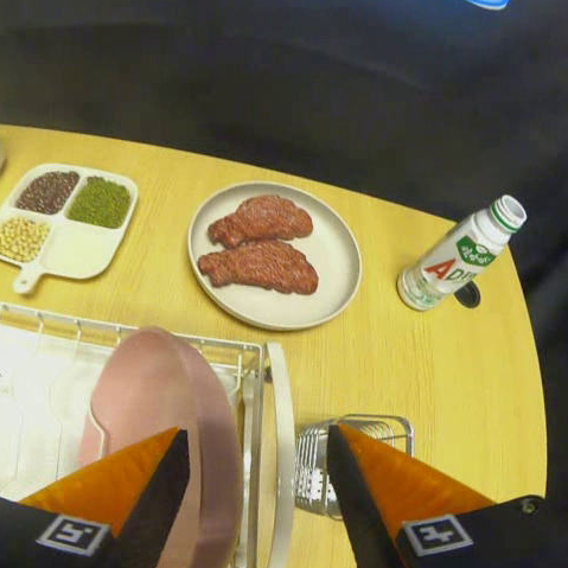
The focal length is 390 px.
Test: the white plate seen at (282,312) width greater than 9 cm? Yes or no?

Yes

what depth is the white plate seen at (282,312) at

It's 38.9 cm away.

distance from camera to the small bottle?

It's roughly 33.9 cm from the lens.

